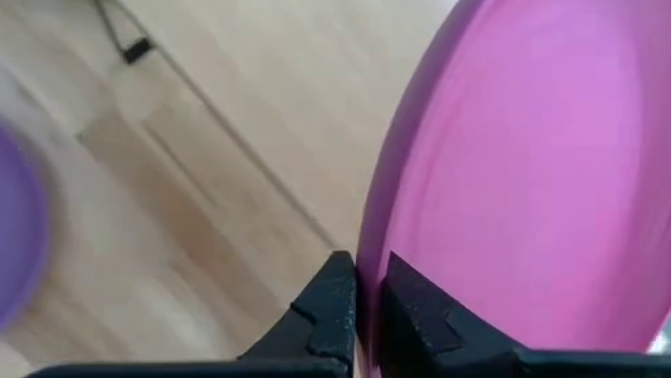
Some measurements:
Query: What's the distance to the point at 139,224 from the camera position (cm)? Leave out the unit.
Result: 34.3
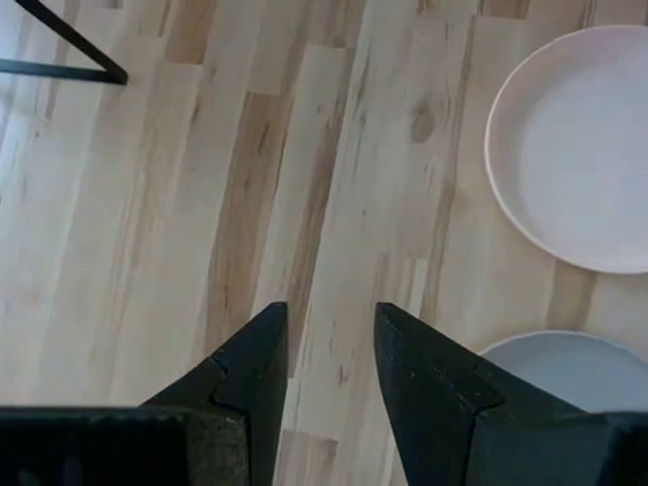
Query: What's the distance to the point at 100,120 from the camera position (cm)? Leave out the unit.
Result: 38.6
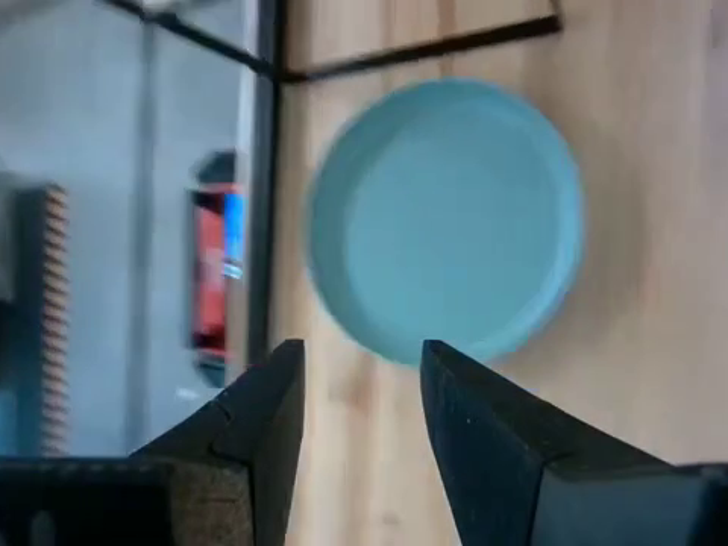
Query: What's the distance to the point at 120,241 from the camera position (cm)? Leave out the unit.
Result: 189.4
